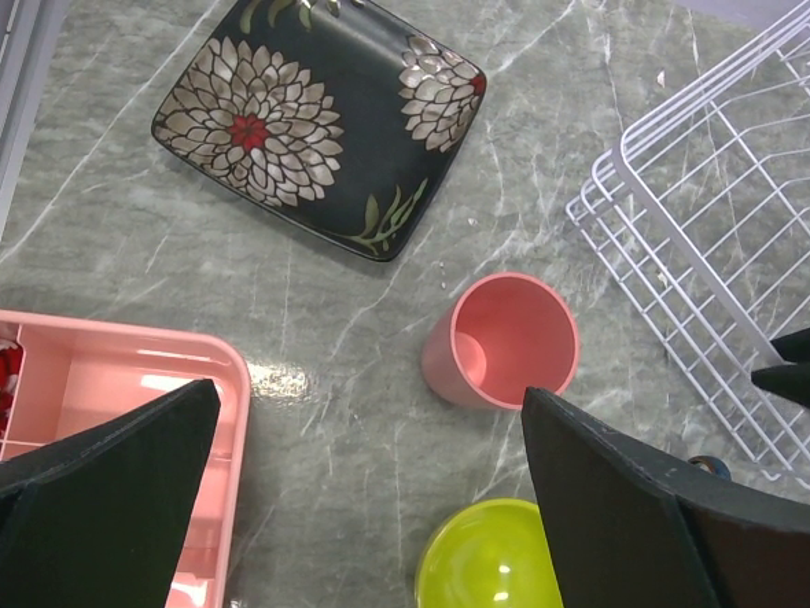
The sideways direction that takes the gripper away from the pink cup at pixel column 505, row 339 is left.
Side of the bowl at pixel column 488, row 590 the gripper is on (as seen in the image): left
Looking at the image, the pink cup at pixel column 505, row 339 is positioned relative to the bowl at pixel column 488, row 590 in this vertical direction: up.
